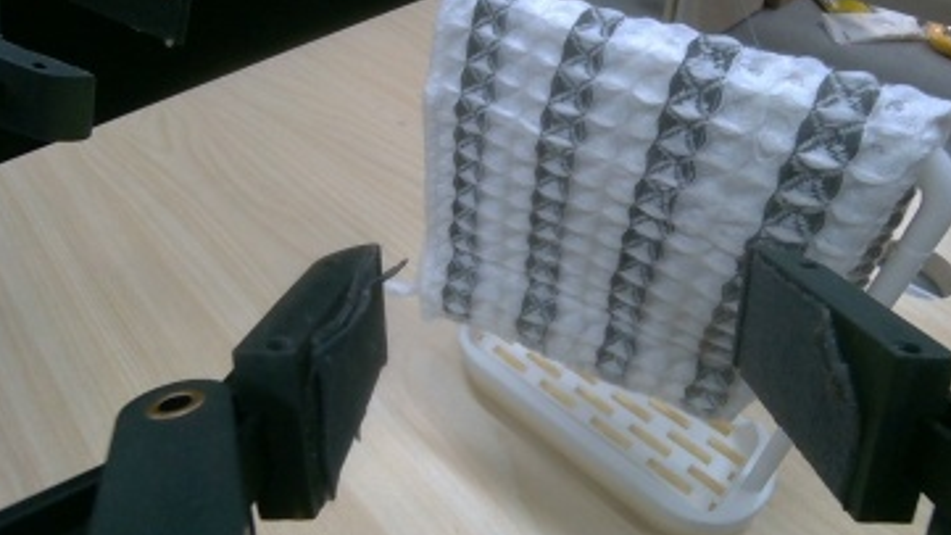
Prompt: How much is the width of the patterned cloth near 641,143?
Response: 14.0 centimeters

Prompt: Please report the distance between the lens and the patterned cloth near 641,143.
Response: 15.8 centimeters

